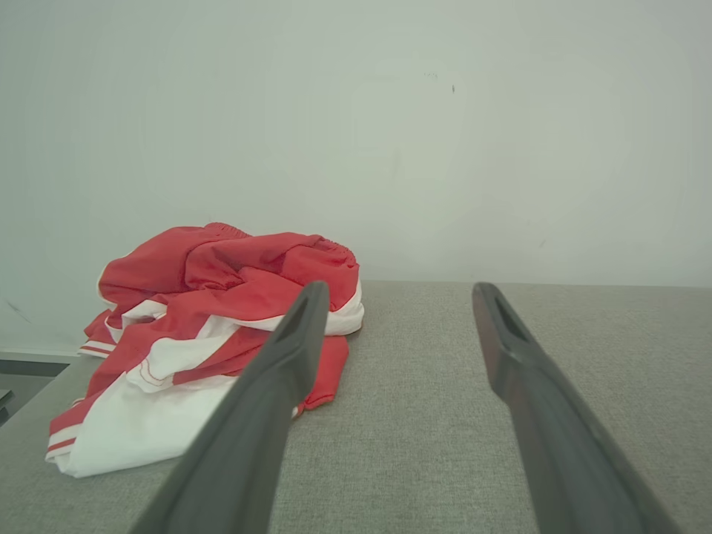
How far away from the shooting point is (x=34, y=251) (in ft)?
2.372

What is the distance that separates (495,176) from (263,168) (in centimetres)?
38.8

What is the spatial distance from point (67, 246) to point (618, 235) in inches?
40.06

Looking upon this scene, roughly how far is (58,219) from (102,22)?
34.9cm

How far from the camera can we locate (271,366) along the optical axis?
0.078 m

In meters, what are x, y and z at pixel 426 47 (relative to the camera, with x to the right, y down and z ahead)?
(0.106, -0.327, 0.536)

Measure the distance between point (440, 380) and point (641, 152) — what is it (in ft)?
1.828

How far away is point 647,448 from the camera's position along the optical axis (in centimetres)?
21.8

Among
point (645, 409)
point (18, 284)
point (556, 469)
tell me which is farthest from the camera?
point (18, 284)

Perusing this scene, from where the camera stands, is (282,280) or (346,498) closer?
(346,498)

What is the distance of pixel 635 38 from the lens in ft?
1.637

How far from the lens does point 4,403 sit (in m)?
0.716

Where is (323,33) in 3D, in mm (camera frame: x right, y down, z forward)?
(-46, -345, 545)

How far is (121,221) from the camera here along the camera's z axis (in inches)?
26.88

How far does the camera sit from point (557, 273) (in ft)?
2.089

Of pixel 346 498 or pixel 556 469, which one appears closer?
pixel 556 469

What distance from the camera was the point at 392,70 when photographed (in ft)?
1.811

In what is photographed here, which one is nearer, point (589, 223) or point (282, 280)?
point (282, 280)

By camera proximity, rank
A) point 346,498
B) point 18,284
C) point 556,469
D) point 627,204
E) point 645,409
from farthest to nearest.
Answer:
point 18,284 > point 627,204 > point 645,409 > point 346,498 > point 556,469

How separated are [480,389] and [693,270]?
2.092 ft

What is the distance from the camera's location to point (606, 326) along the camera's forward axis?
0.353 m

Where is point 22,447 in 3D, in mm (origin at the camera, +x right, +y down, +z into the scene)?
(-252, 137, 275)

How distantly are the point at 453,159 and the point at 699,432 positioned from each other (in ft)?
1.558
